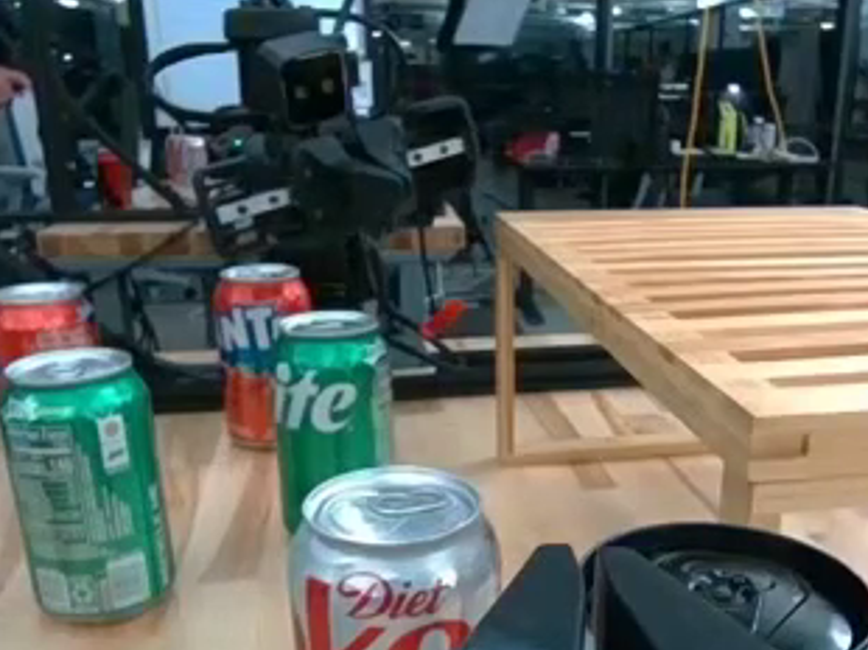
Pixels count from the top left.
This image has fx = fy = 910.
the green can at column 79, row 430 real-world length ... 13 cm
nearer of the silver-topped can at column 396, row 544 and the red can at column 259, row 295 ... The silver-topped can
